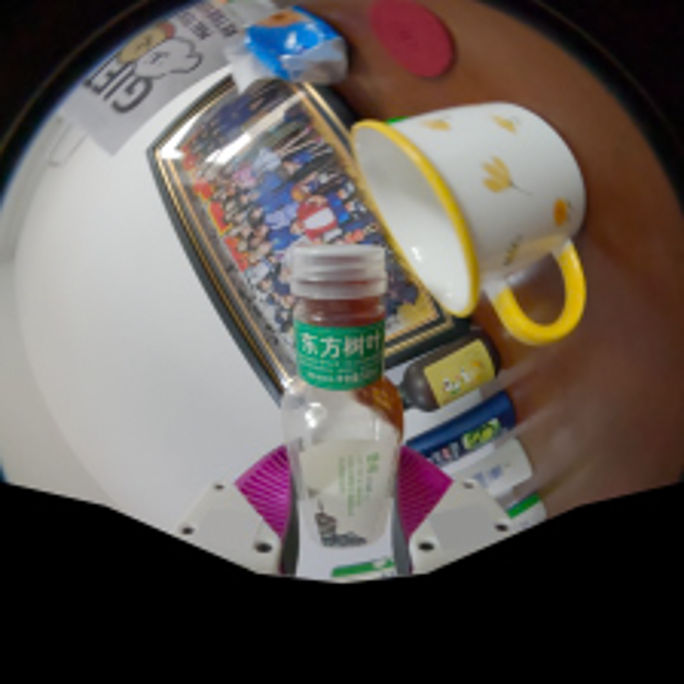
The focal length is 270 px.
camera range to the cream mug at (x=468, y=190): 63 millimeters
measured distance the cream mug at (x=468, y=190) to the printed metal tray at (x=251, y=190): 372 millimeters
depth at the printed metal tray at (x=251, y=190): 337 millimeters
